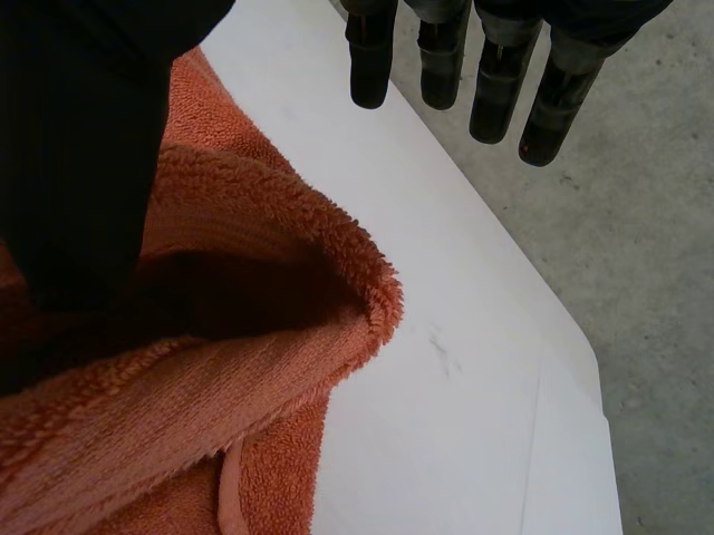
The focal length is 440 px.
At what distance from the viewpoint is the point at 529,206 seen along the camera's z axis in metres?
0.633

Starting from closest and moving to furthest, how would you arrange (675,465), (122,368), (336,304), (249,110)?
(122,368) < (336,304) < (249,110) < (675,465)

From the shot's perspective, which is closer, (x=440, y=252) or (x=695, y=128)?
(x=440, y=252)

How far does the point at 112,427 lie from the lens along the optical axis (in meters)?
0.078

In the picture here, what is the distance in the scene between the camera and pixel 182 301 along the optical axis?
0.169 metres

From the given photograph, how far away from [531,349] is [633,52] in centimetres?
38.2

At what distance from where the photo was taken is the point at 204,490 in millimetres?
154

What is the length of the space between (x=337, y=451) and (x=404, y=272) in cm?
16.9

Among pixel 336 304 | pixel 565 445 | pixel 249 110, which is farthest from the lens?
pixel 565 445

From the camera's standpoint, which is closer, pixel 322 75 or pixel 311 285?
pixel 311 285

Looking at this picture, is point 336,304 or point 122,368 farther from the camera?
point 336,304

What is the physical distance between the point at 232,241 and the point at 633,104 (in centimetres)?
58.9

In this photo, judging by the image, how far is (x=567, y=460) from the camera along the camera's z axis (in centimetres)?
37.2

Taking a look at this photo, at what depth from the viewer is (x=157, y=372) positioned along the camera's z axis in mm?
88

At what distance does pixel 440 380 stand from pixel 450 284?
117 millimetres

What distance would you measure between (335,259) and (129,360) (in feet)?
0.200

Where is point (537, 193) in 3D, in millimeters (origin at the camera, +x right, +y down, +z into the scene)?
(262, -100, 623)

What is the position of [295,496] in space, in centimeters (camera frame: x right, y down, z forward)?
(-2.2, 8.8, 16.5)

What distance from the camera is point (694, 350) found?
60.3 centimetres

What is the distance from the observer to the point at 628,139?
0.555 m

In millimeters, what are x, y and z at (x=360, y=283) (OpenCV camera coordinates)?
(2, 6, 126)

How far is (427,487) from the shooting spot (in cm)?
23.5

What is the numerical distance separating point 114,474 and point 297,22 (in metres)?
0.512
